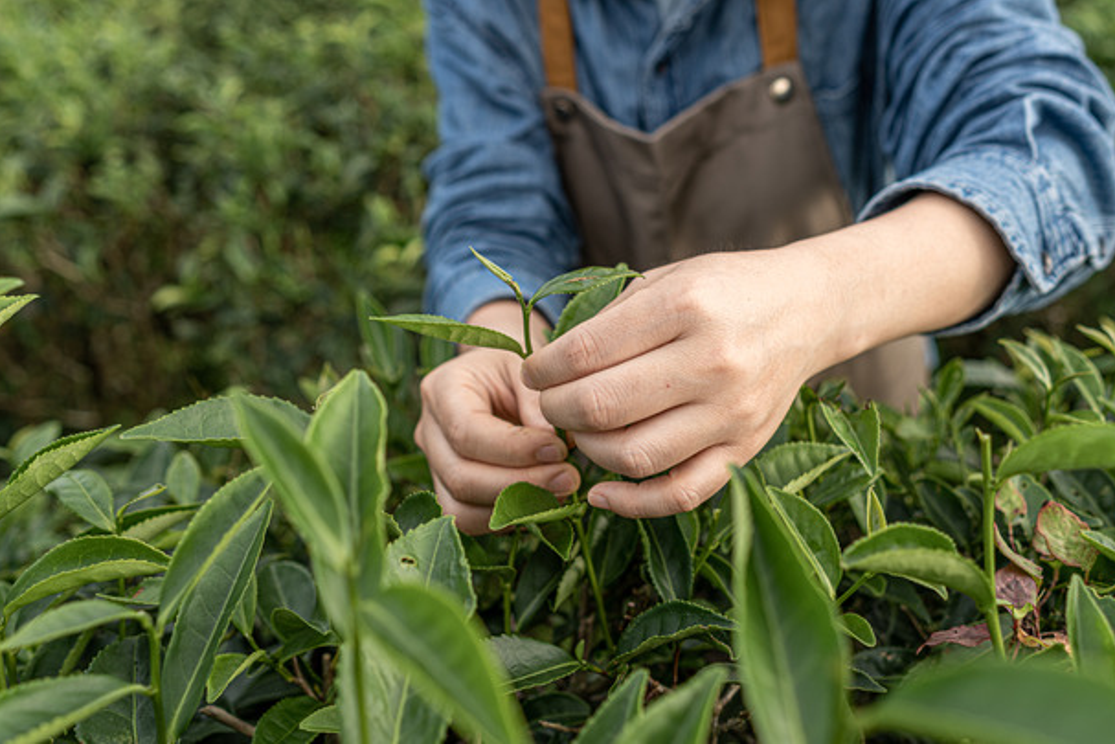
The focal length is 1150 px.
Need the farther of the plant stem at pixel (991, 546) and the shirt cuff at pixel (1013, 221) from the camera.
the shirt cuff

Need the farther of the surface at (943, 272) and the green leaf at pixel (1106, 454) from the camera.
the surface at (943, 272)

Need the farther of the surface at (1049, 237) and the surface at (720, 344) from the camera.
the surface at (1049, 237)

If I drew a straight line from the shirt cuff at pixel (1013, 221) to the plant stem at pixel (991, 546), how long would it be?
348 millimetres

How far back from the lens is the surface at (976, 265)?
762 millimetres

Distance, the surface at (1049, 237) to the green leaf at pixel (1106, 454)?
399 millimetres

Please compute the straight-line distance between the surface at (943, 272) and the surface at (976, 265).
39 millimetres

